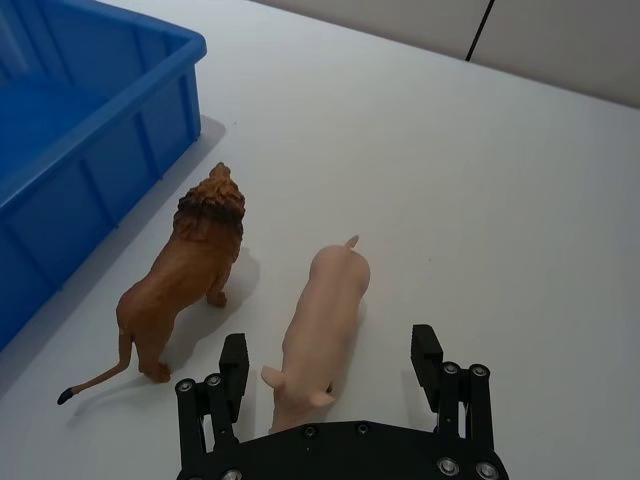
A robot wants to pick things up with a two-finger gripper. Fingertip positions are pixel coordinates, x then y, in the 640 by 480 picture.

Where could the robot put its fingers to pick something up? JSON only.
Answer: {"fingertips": [[132, 277], [214, 322]]}

